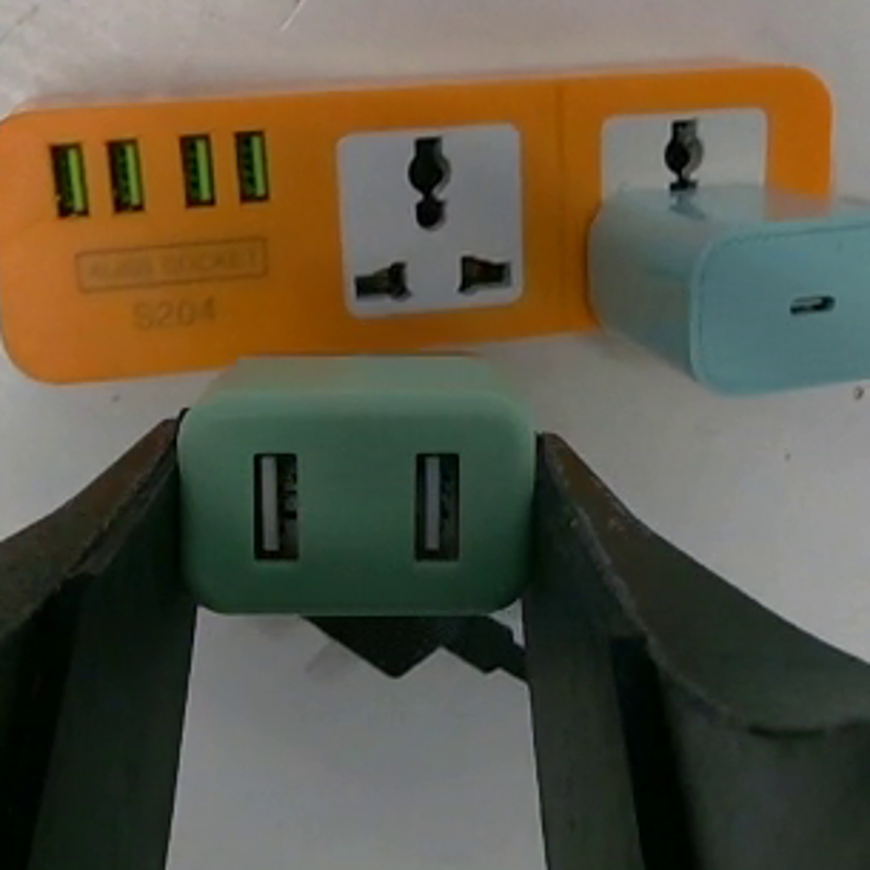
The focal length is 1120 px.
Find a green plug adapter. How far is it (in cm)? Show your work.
Pixel: (357, 486)
Opposite edges: (181, 486), (531, 486)
Apparent size = 531 - 181 = 350 px
Real size ≈ 4.0 cm
Depth = focal length * real size / apparent size = 1120 * 4.0 / 350 = 12.8 cm
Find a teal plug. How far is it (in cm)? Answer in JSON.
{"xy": [765, 292], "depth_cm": 17.4}
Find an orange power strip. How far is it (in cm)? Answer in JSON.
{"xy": [169, 235], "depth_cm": 19.6}
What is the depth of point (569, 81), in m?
0.204
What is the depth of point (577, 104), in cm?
20.5
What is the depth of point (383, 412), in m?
0.126
